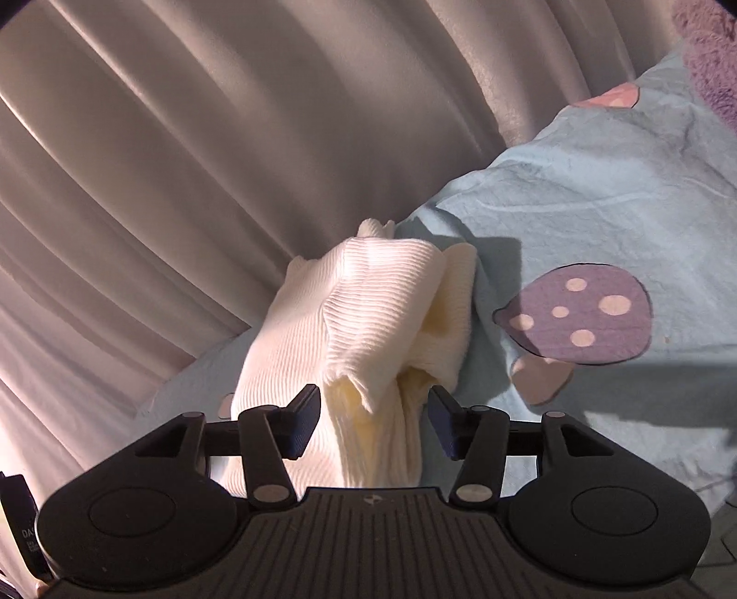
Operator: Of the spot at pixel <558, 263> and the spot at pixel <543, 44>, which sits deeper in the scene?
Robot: The spot at pixel <543, 44> lies farther out.
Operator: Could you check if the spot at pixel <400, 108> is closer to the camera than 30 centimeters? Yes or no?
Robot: no
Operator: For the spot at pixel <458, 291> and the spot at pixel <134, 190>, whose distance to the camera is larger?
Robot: The farther one is the spot at pixel <134, 190>.
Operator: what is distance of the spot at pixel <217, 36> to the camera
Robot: 27.3 centimeters or so.
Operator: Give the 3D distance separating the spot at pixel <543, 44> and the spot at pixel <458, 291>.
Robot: Around 34.6 centimeters.
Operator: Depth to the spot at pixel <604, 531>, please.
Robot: Approximately 3.9 centimeters.
